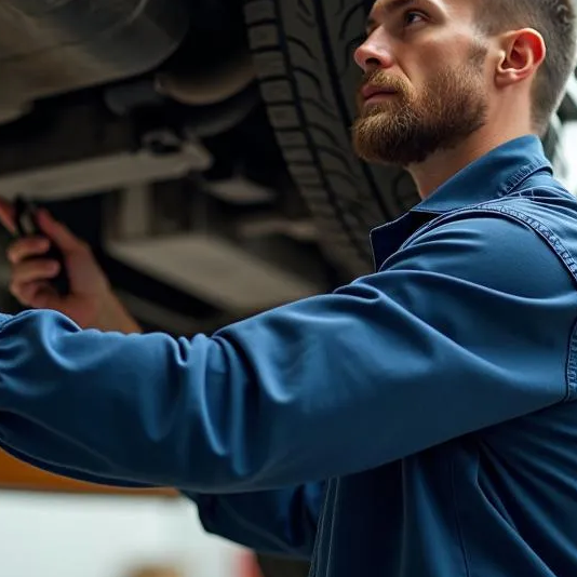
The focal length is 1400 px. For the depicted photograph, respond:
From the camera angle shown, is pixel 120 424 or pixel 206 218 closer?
pixel 120 424

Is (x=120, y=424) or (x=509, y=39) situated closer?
(x=120, y=424)

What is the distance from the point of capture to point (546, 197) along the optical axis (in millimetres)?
1220

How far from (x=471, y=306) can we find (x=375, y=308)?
0.25 ft

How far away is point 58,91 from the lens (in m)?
1.80

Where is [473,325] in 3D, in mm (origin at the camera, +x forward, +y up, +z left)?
(1056, -27, -139)

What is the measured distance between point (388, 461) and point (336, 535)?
12 centimetres

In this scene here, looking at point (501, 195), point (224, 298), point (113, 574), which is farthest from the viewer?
point (113, 574)

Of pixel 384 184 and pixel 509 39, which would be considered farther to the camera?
pixel 384 184

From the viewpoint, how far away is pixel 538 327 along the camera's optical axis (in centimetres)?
109

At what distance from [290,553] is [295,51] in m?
0.58

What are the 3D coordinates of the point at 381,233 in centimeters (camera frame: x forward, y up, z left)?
(132, 5, -9)

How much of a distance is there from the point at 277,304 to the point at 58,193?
578 millimetres

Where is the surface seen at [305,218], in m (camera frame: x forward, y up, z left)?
(2.10, 0.10, -0.03)

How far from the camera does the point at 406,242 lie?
1202 mm

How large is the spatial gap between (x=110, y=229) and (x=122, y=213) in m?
0.03

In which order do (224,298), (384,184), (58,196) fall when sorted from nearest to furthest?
(384,184) → (58,196) → (224,298)

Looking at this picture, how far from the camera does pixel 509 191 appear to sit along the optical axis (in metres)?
1.25

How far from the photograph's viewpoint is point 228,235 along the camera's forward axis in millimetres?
2197

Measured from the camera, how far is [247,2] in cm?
155

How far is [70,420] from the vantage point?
3.13 feet

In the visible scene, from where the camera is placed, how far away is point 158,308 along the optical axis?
2576 mm

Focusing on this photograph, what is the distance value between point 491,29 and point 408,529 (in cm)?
51
